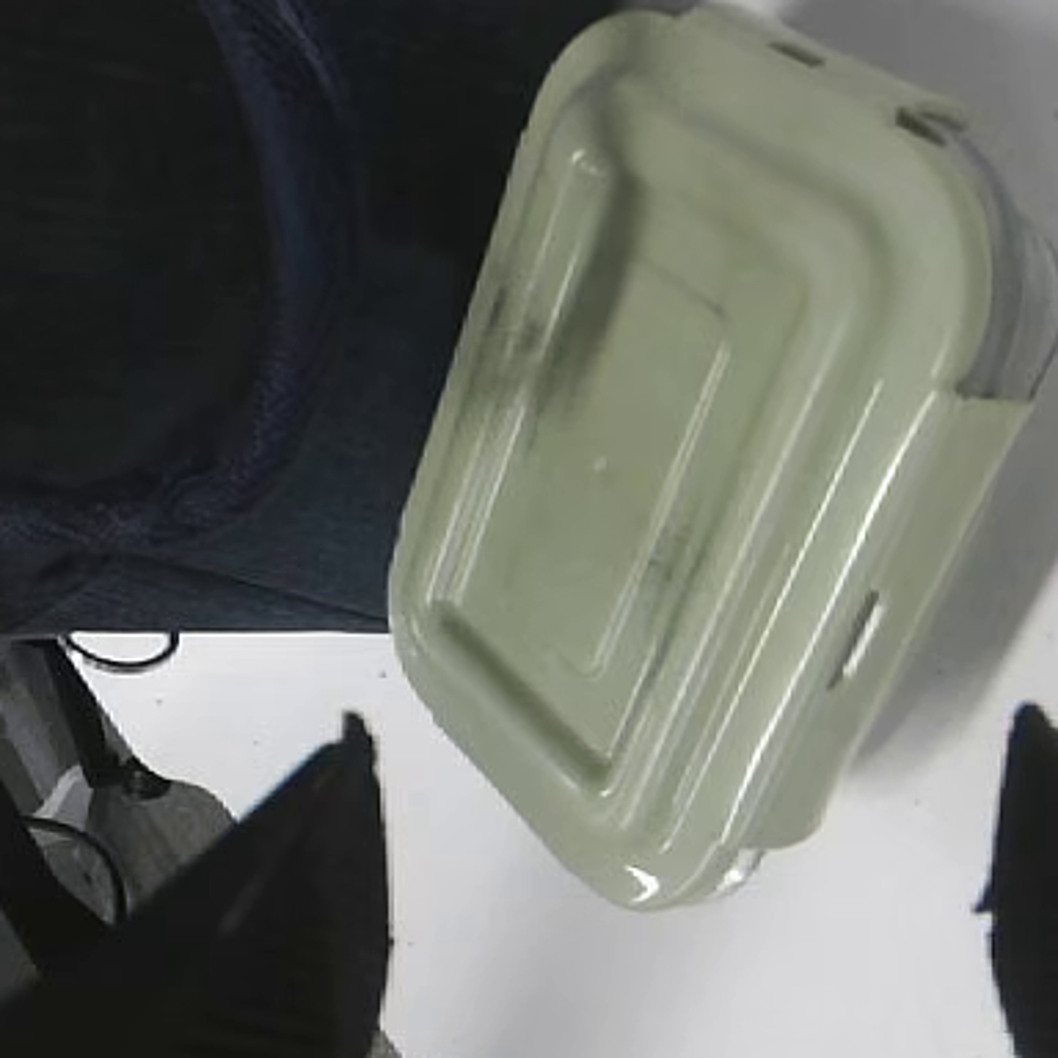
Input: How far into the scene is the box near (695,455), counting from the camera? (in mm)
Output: About 218 millimeters.
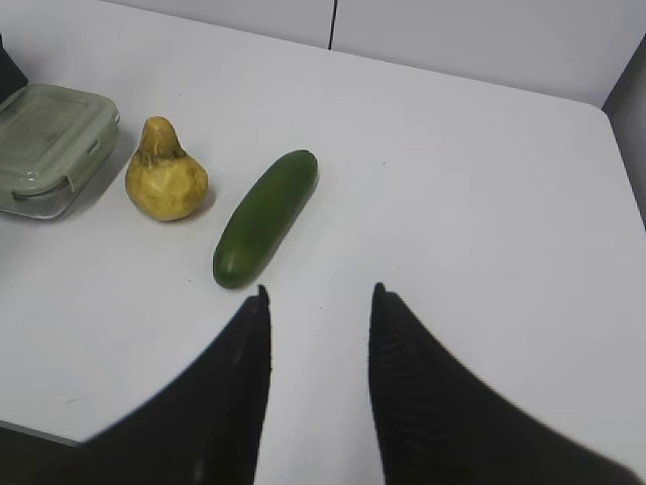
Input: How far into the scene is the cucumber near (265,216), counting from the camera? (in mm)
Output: About 430 millimeters.
